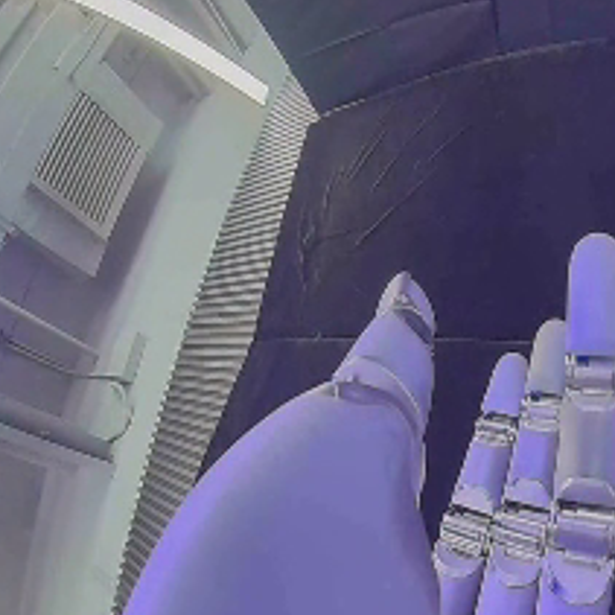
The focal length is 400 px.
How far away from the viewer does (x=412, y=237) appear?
99.1 centimetres

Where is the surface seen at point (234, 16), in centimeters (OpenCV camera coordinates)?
(-55.5, -165.8, 264.2)

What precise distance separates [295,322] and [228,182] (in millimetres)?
928

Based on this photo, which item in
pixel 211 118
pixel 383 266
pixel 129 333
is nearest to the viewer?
pixel 383 266

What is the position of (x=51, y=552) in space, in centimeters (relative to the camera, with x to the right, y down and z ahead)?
(-126.2, 81.5, 153.2)

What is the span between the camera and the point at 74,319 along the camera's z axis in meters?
2.00

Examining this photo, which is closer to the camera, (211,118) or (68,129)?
(68,129)

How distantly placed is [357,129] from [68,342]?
5.458 ft

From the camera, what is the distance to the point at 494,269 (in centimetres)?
80.7

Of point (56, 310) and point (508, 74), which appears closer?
point (508, 74)

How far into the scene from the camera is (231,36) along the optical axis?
2647mm

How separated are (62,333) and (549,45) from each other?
2322 mm

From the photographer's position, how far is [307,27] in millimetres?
1290

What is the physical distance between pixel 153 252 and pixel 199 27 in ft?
4.54

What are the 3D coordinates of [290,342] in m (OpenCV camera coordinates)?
(-0.050, 0.078, 1.138)

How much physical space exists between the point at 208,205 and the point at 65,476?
122.2cm

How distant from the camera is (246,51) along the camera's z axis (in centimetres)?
267.8

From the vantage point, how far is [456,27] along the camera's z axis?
1.14 meters

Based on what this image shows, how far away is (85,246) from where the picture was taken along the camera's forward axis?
2.00 metres

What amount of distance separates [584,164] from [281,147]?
1197mm

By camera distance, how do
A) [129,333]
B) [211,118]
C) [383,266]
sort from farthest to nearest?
1. [211,118]
2. [129,333]
3. [383,266]

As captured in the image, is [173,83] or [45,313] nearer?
[45,313]

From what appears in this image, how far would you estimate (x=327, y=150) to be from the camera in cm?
140.8
